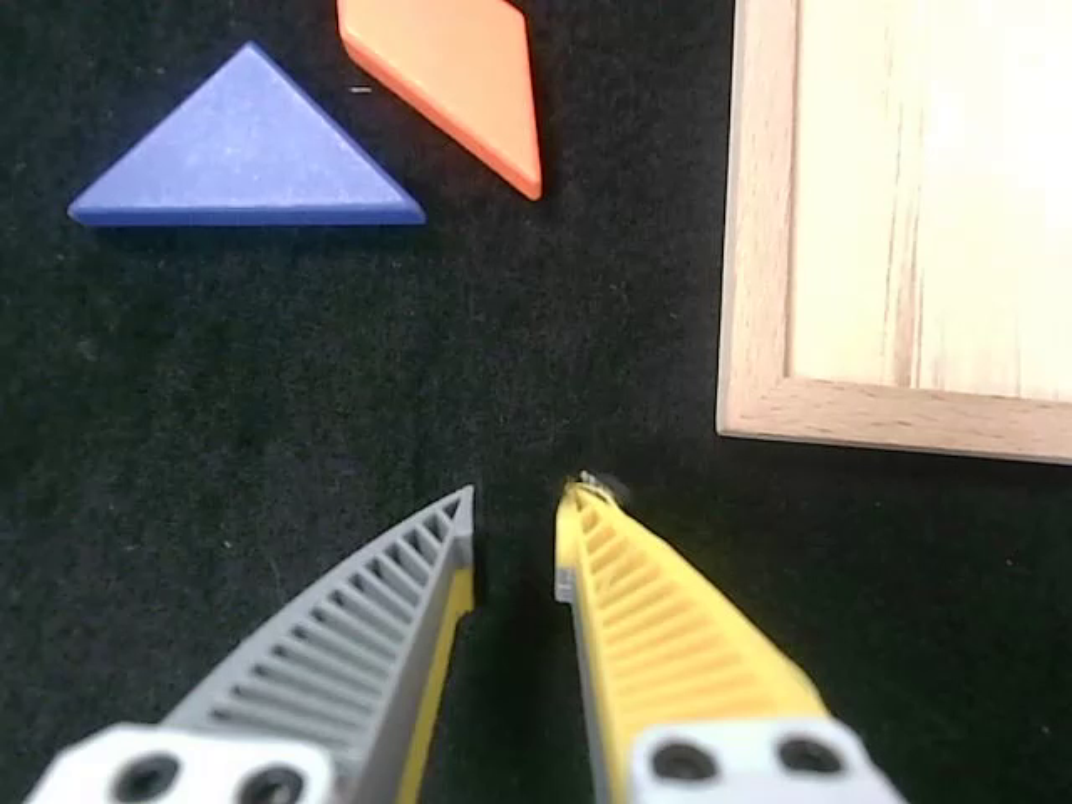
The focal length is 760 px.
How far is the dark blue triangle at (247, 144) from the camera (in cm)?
14.0
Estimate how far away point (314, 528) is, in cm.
13.9
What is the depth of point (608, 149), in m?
0.14
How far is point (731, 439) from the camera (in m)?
0.14
